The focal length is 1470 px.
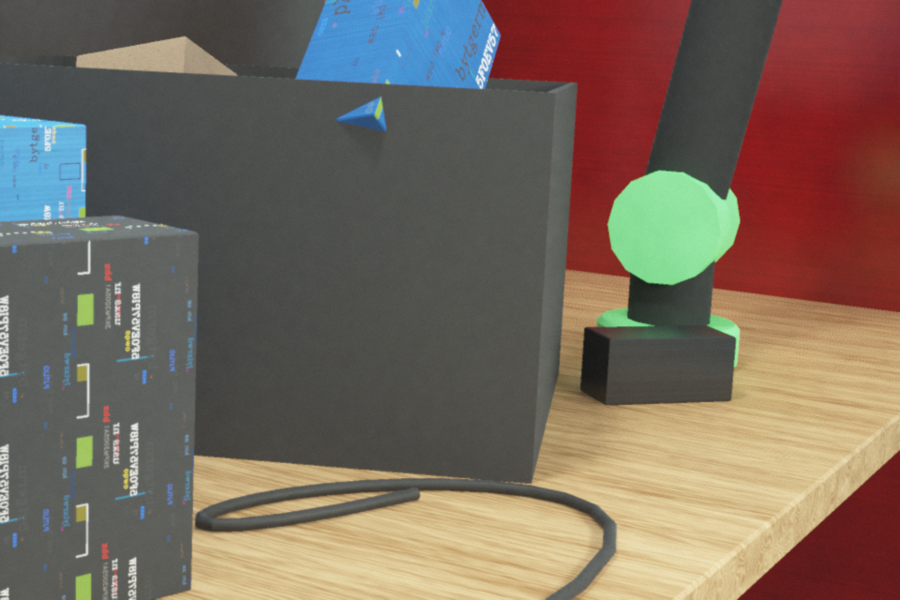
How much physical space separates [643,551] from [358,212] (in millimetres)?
245

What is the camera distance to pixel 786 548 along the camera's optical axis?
0.819 meters

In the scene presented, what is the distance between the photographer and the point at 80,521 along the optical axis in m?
0.602

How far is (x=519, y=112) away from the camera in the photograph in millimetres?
799

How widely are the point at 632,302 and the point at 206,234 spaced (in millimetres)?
438

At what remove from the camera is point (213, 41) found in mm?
1625

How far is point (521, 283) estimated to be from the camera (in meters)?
0.814

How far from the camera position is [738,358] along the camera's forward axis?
1.212 meters

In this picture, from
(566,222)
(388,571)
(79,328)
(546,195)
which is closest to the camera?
(79,328)

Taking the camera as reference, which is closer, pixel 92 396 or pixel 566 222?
pixel 92 396

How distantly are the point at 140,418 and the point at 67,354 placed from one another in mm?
46

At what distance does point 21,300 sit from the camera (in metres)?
0.567

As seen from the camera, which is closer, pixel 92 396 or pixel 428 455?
pixel 92 396

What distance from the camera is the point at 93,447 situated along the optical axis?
1.970ft

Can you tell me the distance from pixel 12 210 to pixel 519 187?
271mm

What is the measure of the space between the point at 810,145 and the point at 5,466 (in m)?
1.102

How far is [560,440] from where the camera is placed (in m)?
0.930

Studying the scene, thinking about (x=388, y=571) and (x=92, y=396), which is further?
(x=388, y=571)

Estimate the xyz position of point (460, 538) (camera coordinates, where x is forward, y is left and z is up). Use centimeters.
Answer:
(73.4, -0.5, -11.9)

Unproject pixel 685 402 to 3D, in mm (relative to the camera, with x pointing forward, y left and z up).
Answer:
(1046, -168, -73)

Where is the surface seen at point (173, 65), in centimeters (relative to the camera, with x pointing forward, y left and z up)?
(95.9, 18.1, 15.4)

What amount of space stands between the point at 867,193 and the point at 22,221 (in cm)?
105.2

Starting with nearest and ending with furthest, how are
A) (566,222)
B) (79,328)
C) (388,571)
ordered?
(79,328) → (388,571) → (566,222)
